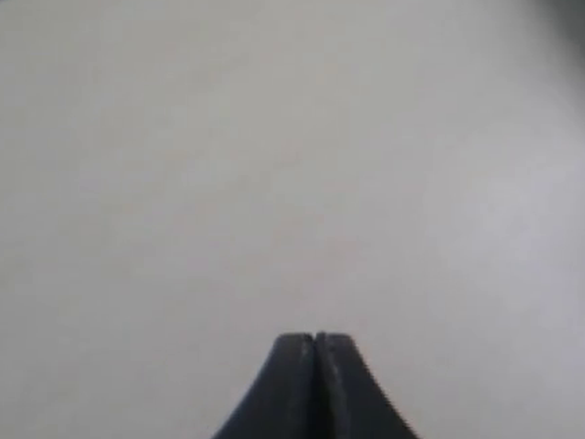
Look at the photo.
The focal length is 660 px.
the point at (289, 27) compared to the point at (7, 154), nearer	The point at (7, 154).
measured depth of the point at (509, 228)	17 inches.
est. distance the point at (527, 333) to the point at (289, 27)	11 inches.
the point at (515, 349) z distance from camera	15 inches.
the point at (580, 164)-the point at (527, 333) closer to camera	The point at (527, 333).
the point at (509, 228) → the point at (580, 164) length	3 inches.
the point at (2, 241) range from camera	15 inches.
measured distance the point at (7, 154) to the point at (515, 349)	13 inches.
